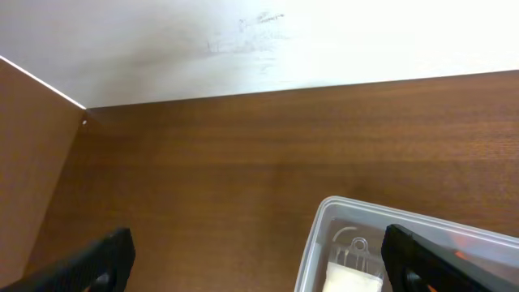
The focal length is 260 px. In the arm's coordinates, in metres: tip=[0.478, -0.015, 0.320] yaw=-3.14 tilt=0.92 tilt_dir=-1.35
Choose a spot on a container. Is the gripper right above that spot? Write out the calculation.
Container: pixel (489, 248)
Going straight down, the gripper lands at: (321, 261)
Offset right in the image ≈ 0.212 m
Offset up in the image ≈ 0.016 m
Image right, in the arm's axes = (cos(yaw), sin(yaw)) = (cos(-3.14), sin(-3.14)) = (-1.000, -0.002)
Image up, in the arm's axes = (-sin(yaw), cos(yaw)) = (0.002, -1.000)
Move = offset right × image right + offset up × image up = 0.212 × (-1.000, -0.002) + 0.016 × (0.002, -1.000) = (-0.212, -0.016) m
Target = tip + move = (0.478, -0.015) + (-0.212, -0.016) = (0.266, -0.031) m
Distance to move = √((-0.212)² + (-0.016)²) = 0.213 m
Lined up (within 0.02 m)? 0.213 ≥ 0.02, so no
